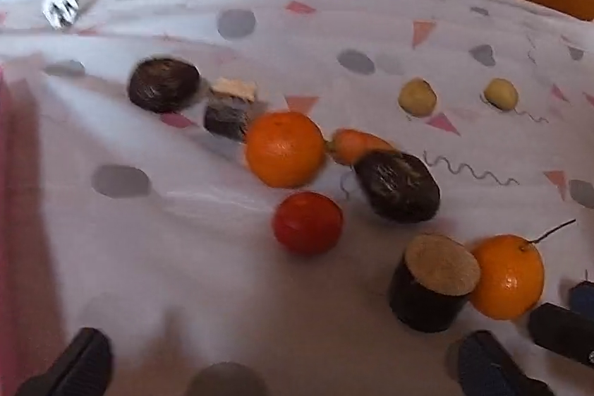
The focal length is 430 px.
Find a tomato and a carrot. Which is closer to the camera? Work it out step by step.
Tomato: pixel (305, 221), depth ≈ 18.3 cm
Carrot: pixel (348, 145), depth ≈ 23.3 cm
Depths: 18.3 < 23.3
Closer to the camera: tomato
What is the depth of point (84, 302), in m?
0.160
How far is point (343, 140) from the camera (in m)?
0.234
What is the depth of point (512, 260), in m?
0.170
